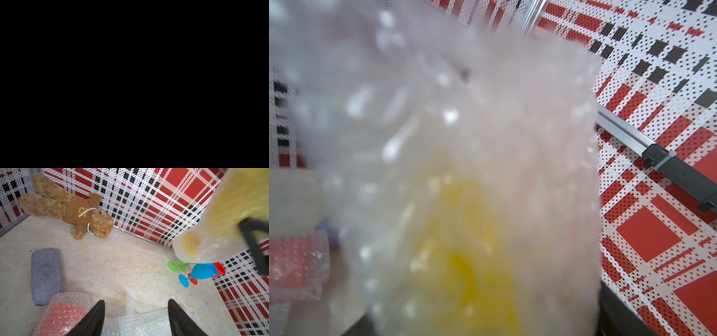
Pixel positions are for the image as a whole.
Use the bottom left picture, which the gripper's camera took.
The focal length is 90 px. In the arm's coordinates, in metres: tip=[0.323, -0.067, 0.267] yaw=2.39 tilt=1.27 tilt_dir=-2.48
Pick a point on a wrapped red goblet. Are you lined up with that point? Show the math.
Wrapped red goblet: at (63, 313)
Going straight down, the gripper lands at: (94, 331)
Offset right in the image ≈ -0.081 m
Offset up in the image ≈ 0.018 m
Image right, in the arm's axes = (cos(yaw), sin(yaw)) = (cos(2.39), sin(2.39)) = (-0.731, 0.683)
Image up, in the arm's axes = (-sin(yaw), cos(yaw)) = (-0.683, -0.731)
Move = offset right × image right + offset up × image up = -0.081 × (-0.731, 0.683) + 0.018 × (-0.683, -0.731) = (0.047, -0.068) m
New position = tip + move = (0.323, -0.067) + (0.047, -0.068) = (0.370, -0.135) m
Distance to move = √(0.047² + (-0.068)²) = 0.083 m
Lined up (within 0.02 m)? 0.083 ≥ 0.02, so no
